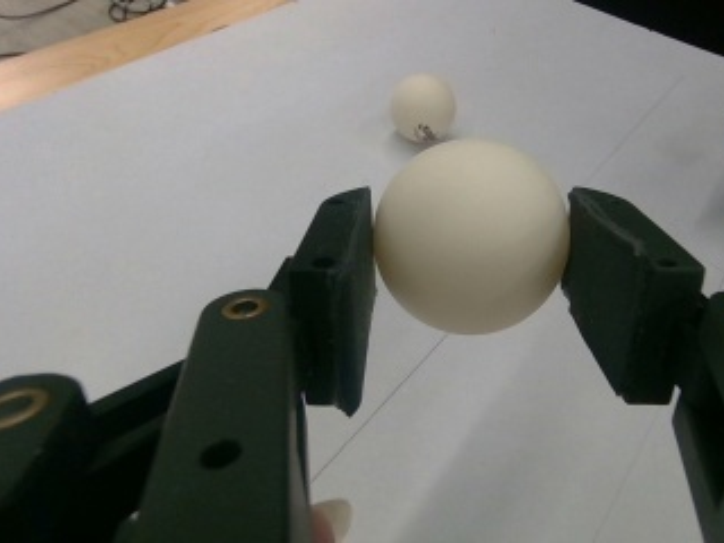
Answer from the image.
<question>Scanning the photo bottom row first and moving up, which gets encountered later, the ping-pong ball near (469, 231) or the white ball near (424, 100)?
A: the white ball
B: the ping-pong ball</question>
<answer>A</answer>
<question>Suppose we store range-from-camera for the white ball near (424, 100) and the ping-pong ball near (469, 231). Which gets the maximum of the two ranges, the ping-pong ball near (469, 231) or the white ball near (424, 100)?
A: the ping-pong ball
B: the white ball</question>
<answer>B</answer>
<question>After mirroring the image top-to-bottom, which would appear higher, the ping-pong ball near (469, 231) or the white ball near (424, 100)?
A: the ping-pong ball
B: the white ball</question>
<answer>A</answer>
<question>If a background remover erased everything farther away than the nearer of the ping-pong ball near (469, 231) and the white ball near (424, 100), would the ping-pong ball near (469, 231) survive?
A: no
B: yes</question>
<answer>B</answer>
